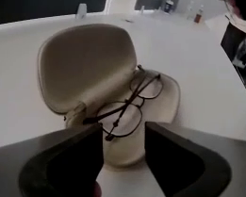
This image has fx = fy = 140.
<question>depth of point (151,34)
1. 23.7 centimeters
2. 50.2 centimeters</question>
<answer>2</answer>
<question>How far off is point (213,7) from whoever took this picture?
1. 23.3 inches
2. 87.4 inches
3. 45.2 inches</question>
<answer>2</answer>
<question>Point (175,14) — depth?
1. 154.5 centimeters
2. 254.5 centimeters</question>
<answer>1</answer>
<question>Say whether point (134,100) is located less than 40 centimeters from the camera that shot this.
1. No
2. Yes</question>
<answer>2</answer>
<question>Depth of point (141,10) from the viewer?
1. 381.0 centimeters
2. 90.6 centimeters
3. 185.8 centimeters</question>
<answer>2</answer>
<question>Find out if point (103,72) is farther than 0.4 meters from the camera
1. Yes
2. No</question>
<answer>2</answer>
